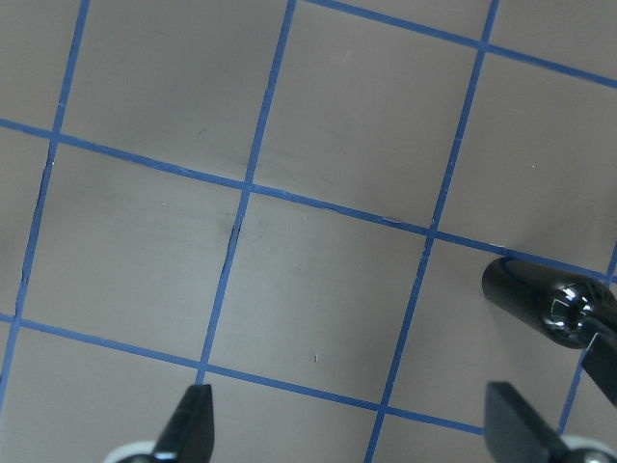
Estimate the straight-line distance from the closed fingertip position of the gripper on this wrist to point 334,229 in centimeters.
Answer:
40.8

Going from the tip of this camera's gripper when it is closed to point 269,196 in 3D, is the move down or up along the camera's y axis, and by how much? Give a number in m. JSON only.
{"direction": "up", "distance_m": 0.102}

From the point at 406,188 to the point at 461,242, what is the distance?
99mm

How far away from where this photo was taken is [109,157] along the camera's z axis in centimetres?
54.9

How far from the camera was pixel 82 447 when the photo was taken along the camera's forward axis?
57.6 cm

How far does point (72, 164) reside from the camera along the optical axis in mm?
548

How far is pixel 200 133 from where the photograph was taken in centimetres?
55.0

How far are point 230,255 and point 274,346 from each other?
0.428 feet

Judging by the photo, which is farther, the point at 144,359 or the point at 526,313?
the point at 144,359

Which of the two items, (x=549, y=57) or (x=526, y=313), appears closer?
(x=526, y=313)

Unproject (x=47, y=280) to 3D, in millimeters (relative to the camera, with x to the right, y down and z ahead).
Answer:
(-332, 62, 558)

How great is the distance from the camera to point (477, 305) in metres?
0.58

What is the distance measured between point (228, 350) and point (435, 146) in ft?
1.21

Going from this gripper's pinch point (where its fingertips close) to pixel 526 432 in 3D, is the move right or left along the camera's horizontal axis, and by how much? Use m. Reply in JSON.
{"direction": "right", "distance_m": 0.045}

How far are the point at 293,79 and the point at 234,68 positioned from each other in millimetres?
73

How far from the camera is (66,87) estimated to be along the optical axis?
54.1 cm

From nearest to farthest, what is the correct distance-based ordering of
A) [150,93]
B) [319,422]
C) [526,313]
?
1. [526,313]
2. [150,93]
3. [319,422]

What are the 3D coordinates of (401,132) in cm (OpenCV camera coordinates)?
(11.1, -12.3, 55.7)

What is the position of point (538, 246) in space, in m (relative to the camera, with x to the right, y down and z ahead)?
(0.291, 0.020, 0.574)

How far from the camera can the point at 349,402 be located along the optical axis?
58.2 centimetres

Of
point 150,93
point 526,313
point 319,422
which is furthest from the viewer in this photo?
point 319,422

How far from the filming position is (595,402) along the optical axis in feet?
1.94

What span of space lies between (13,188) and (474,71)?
1.929 ft

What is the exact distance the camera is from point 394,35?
21.54 inches

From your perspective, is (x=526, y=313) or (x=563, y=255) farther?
(x=563, y=255)

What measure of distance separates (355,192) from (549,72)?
0.28 m

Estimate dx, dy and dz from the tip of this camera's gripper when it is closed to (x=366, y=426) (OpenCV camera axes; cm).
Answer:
(5.9, 19.9, 42.5)
